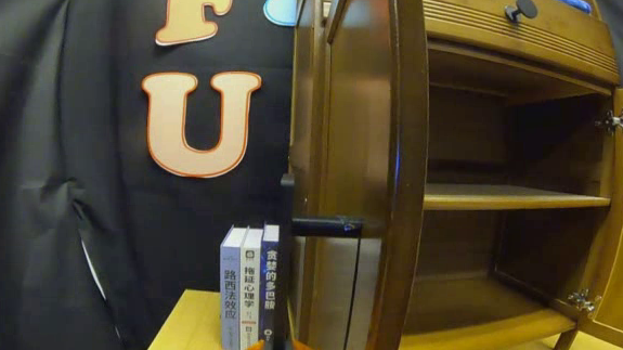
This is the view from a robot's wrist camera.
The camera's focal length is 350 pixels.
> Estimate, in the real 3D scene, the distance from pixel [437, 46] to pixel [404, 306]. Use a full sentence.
The distance of pixel [437, 46] from pixel [404, 306] is about 35 cm.
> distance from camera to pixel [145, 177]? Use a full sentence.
From the lens, pixel [145, 177] is about 85 cm away.
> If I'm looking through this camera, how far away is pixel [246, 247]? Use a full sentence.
The distance from the camera to pixel [246, 247] is 56 cm.
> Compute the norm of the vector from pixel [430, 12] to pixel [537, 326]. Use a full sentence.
Measured in 3D, the distance from pixel [430, 12] to pixel [537, 326] is 63 cm.
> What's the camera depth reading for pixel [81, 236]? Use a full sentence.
The depth of pixel [81, 236] is 77 cm.
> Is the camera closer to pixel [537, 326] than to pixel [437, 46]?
No.
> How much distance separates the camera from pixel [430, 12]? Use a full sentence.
Along the camera's viewing axis, pixel [430, 12] is 37 cm out.
